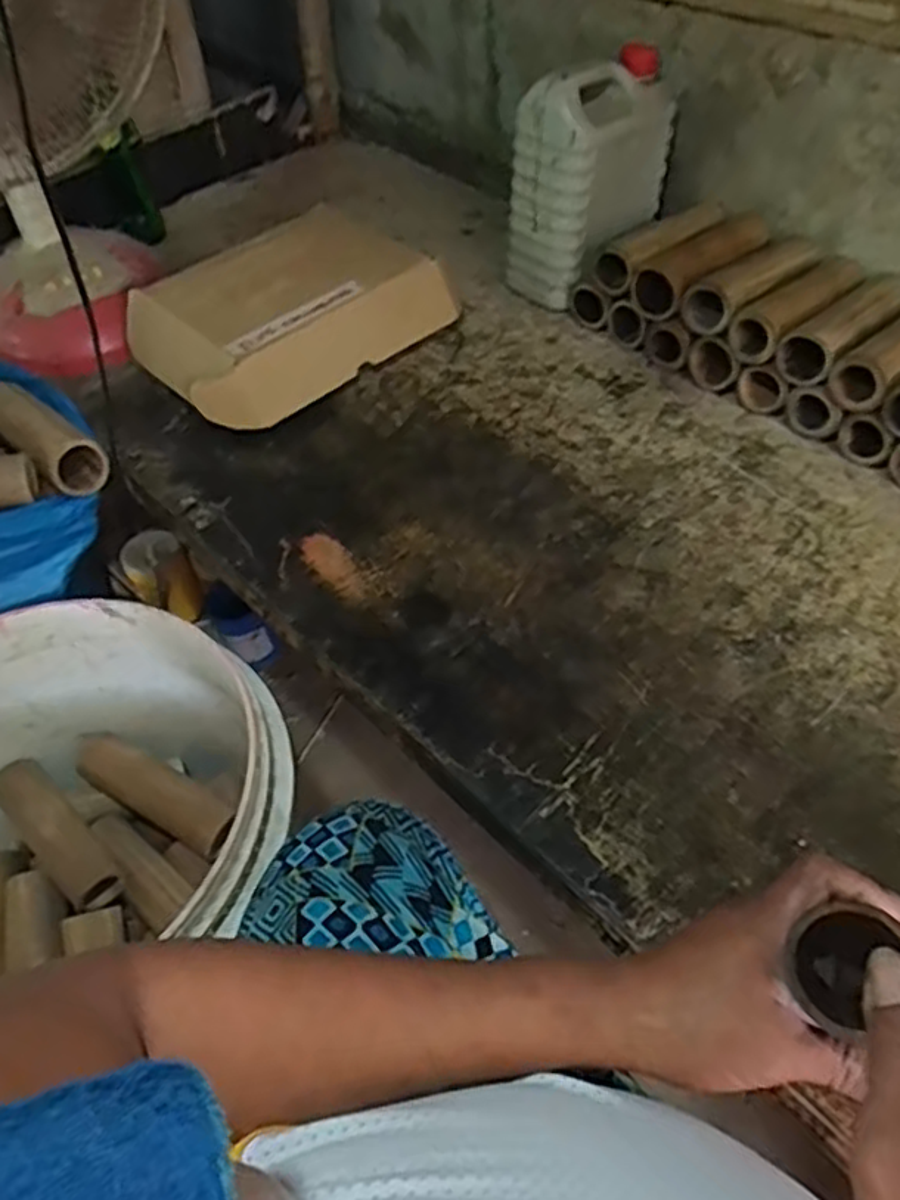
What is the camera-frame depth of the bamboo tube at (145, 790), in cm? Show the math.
Edge pixels: (82, 742), (227, 836)
True span across the line of sight: about 17.7 cm
Span in the image = sqrt((227 - 82)^2 + (836 - 742)^2) = 173 px
Focal length: about 850 px
Distance from the camera = focal length * true span / span in the image = 850 * 17.7 / 173 = 87.0 cm
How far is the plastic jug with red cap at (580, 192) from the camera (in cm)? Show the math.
Edge pixels: (587, 64), (566, 309)
True span across the line of sight: about 27.7 cm
Span in the image = sqrt((587 - 566)^2 + (309 - 64)^2) = 246 px
Distance from the camera = focal length * true span / span in the image = 850 * 27.7 / 246 = 95.7 cm
